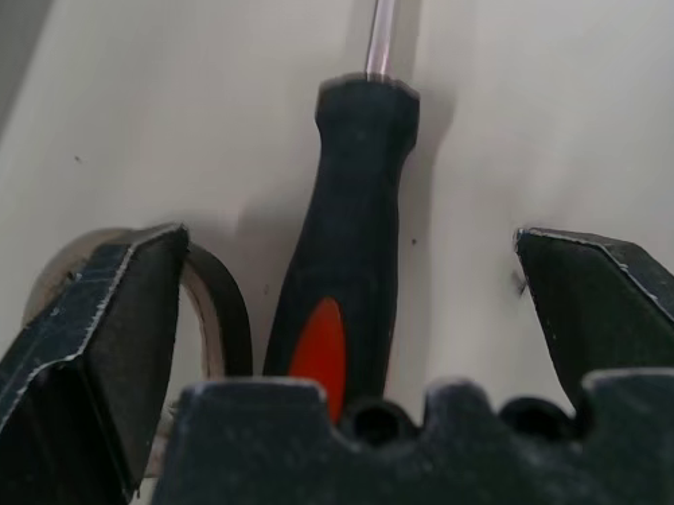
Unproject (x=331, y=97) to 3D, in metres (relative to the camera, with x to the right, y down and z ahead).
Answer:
(-0.001, -0.034, 0.115)

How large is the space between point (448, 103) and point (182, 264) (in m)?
0.068

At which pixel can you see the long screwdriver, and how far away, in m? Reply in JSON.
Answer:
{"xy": [349, 232], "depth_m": 0.110}

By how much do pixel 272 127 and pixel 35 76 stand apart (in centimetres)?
7.0

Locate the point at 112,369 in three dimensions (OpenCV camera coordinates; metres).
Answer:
(-0.027, 0.014, 0.063)

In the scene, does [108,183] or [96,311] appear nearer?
[96,311]

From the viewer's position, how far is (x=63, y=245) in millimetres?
132

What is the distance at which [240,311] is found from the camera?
0.117m

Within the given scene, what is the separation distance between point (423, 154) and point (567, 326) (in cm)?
5.0

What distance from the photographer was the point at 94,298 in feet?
0.215

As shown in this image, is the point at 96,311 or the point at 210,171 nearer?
the point at 96,311

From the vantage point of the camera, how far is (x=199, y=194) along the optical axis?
125 mm

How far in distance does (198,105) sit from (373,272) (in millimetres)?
60

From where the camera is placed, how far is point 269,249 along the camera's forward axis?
121 mm

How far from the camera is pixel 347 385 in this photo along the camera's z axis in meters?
0.106

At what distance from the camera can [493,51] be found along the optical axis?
0.386 ft

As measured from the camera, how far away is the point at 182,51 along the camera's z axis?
129mm
